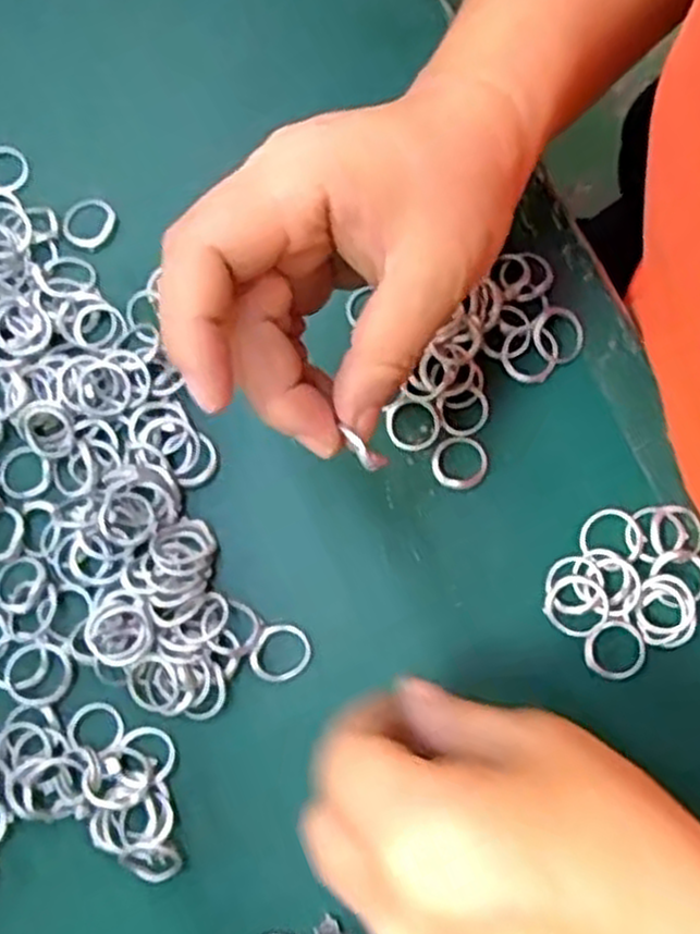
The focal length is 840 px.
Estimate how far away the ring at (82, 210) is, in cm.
35.1
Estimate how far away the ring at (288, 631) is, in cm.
30.9
